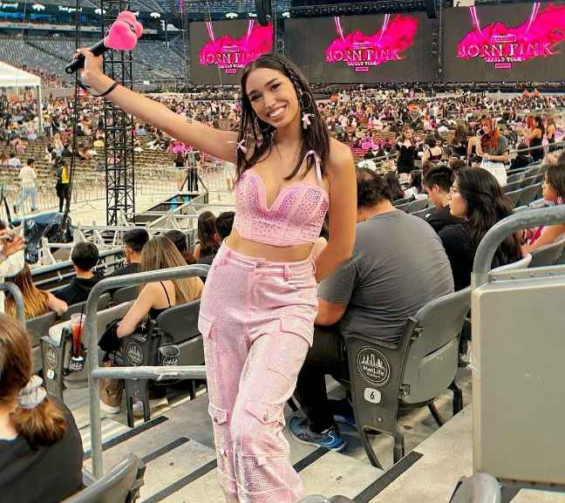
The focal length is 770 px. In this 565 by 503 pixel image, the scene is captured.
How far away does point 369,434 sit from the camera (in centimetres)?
259

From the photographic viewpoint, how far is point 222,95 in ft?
82.9

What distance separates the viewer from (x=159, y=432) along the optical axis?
269cm

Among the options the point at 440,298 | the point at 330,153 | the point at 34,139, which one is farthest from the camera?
the point at 34,139

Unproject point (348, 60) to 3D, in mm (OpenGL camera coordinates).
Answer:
(1931, 5602, -22469)

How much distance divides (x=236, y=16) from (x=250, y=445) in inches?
1032

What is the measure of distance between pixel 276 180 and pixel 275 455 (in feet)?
1.78

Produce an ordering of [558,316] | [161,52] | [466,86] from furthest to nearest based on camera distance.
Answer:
[161,52]
[466,86]
[558,316]

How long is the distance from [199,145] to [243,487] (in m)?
0.73

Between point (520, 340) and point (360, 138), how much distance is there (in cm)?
1692

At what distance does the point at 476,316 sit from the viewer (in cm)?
114

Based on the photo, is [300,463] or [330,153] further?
[300,463]

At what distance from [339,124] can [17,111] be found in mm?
7917

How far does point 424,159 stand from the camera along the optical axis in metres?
9.55

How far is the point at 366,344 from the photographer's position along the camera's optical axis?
91.3 inches

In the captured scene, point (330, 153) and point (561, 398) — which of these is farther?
point (330, 153)

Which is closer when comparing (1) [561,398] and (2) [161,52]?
(1) [561,398]

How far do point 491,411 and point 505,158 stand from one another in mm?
6612

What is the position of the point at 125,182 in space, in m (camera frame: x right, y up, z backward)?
(-2.59, 1.14, -12.69)

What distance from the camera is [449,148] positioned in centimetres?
1206

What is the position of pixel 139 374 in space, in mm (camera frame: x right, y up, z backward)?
(-396, -341, -2125)

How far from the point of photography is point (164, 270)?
2029 millimetres

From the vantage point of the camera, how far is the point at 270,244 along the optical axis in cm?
153
